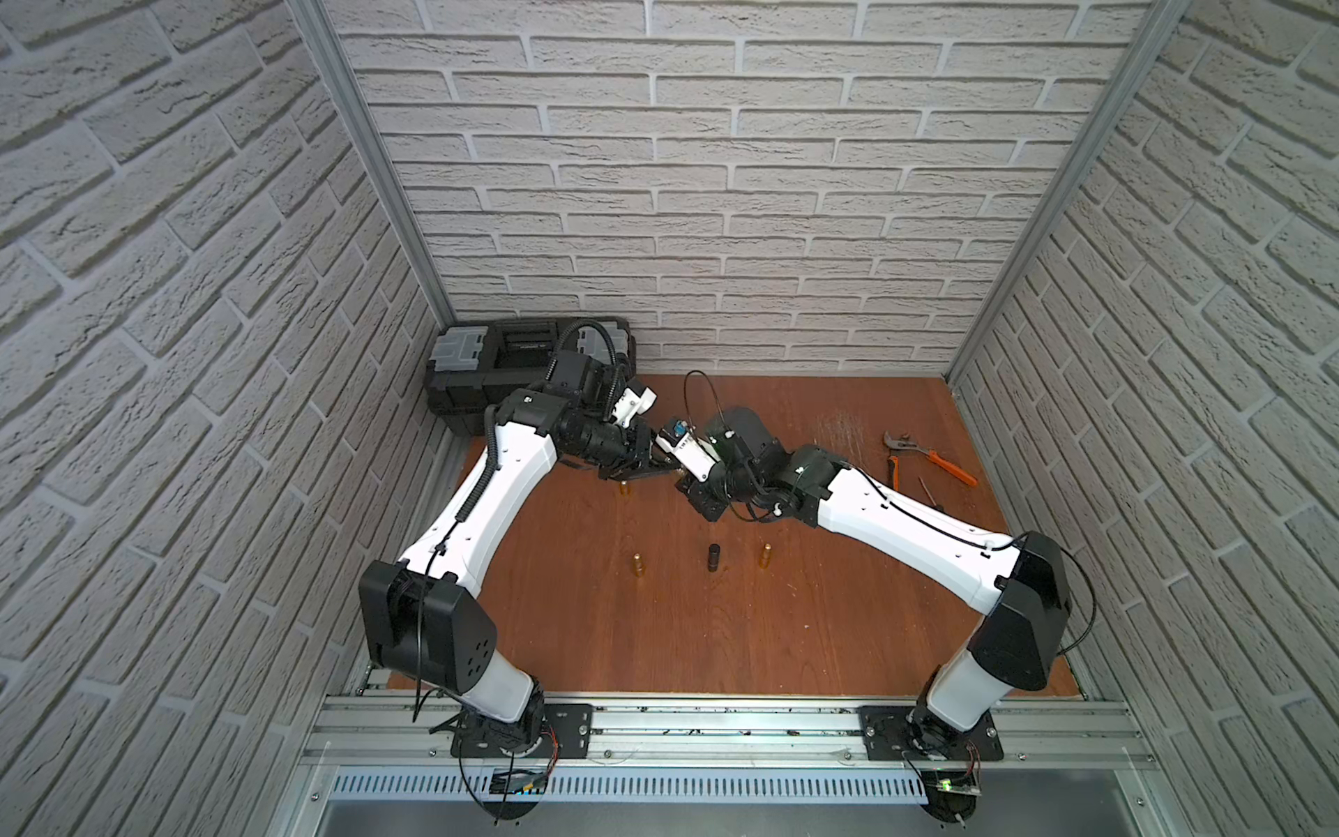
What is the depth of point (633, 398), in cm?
73.4
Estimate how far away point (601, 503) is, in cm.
100.5
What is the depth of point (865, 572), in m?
0.923
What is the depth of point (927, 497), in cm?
100.8
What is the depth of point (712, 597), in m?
0.892
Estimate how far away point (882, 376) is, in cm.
125.6
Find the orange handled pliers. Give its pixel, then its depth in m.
(896, 446), 1.092 m
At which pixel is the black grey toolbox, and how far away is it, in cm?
(503, 356), 102.6 cm
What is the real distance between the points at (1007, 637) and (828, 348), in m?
0.862
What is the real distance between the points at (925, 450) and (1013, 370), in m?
0.241
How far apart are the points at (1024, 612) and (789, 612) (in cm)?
49.9
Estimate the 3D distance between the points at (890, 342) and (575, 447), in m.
0.867
